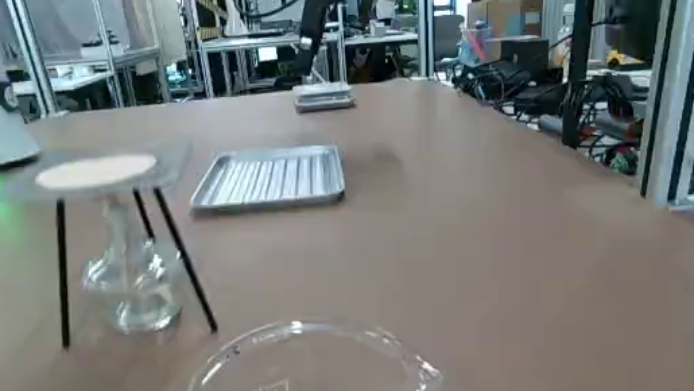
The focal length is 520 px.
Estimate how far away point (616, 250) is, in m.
0.483
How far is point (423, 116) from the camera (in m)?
1.097
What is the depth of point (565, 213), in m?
0.568
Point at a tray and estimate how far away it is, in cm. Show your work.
Location: (256, 179)
Edges: (198, 185), (343, 172)
Apparent size = √((343 - 198)² + (185 - 172)²) = 146 px
Physical size ≈ 20.1 cm
Distance from the camera = focal length · physical size / apparent size = 520 · 20.1 / 146 = 71.6 cm
